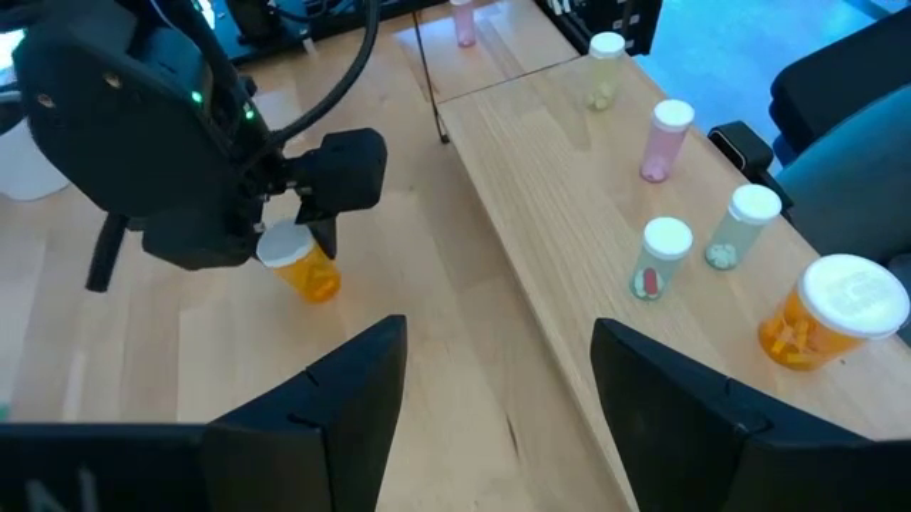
Distance from the claw tips to the white cap at pixel (851, 293) is estimated at 8.7 inches.
In the pointing direction, the distance still to close between the jaws and the orange bottle at pixel (289, 253) is 8.7 inches.
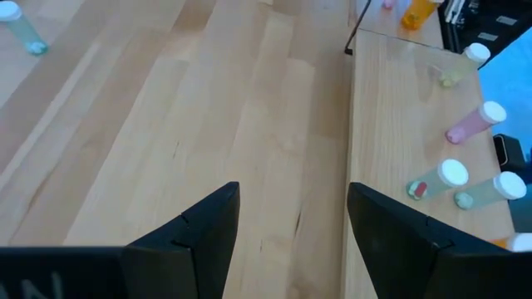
Distance from the claw tips to the white cap at pixel (453, 174) is estimated at 8.5 inches.
In the pointing direction, the distance still to close between the jaws and the bottle at pixel (488, 115) is 7.5 inches.
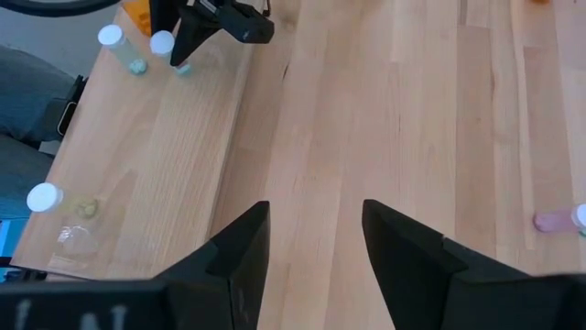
Distance from the claw tips to the small medicine bottle at pixel (113, 39) is estimated at 13.0 inches.
In the pointing direction, the distance still to close between the jaws and the pink bottle at pixel (562, 220) is 6.9 inches.
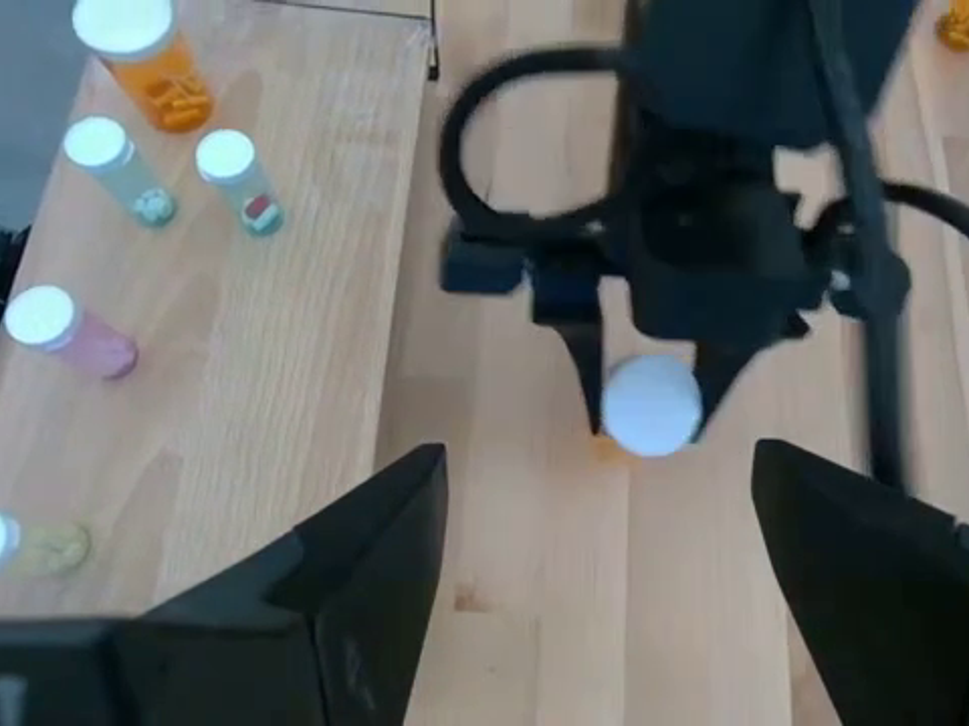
Distance from the claw tips to the orange bottle at pixel (166, 83) is estimated at 14.0 inches.
In the pointing direction, the distance still to close between the jaws and the small pink bottle at pixel (49, 323) is 6.4 inches.
